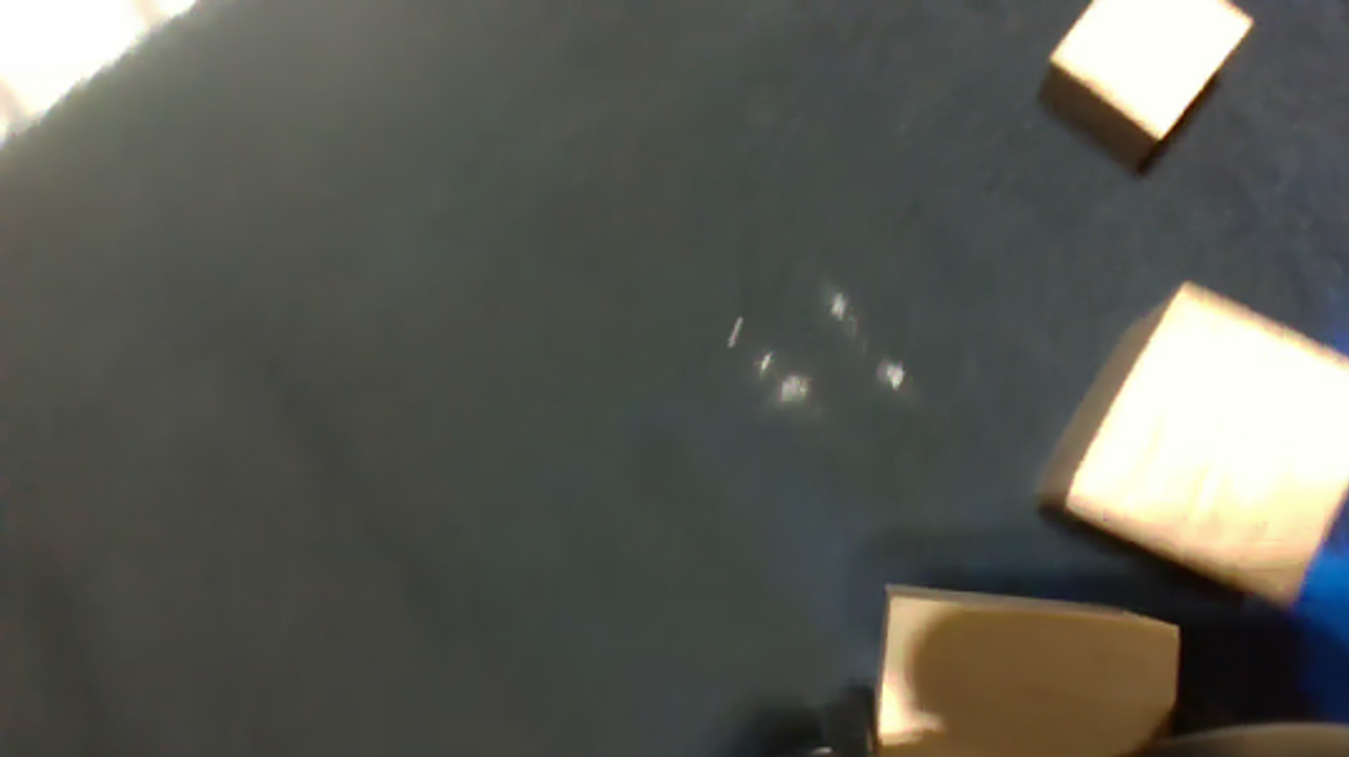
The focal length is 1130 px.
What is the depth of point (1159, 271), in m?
0.272
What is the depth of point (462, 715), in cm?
28.0
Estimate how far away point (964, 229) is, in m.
0.274
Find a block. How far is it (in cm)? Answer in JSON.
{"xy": [1229, 422], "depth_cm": 22.2}
